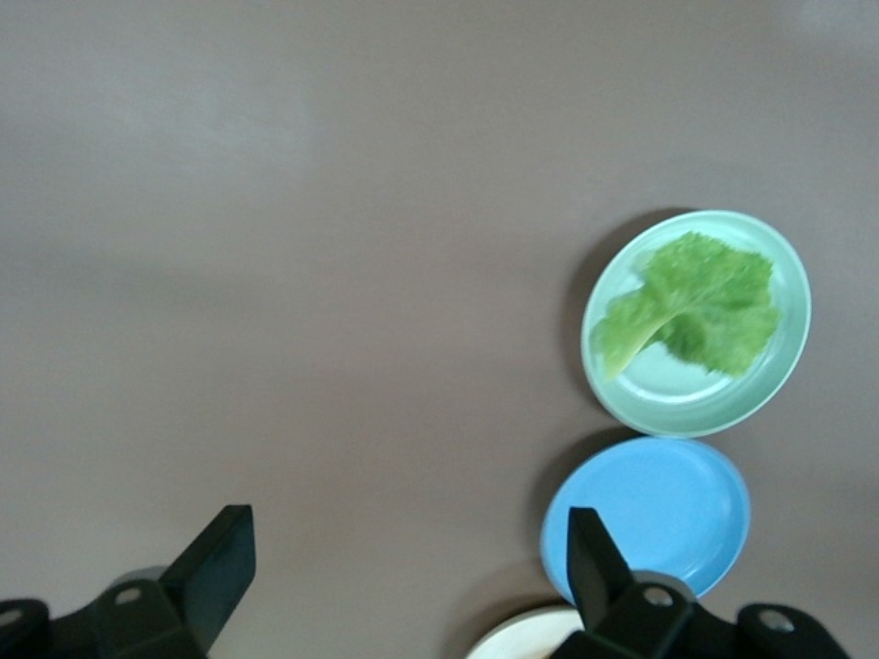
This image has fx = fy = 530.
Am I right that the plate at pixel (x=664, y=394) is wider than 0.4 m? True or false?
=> False
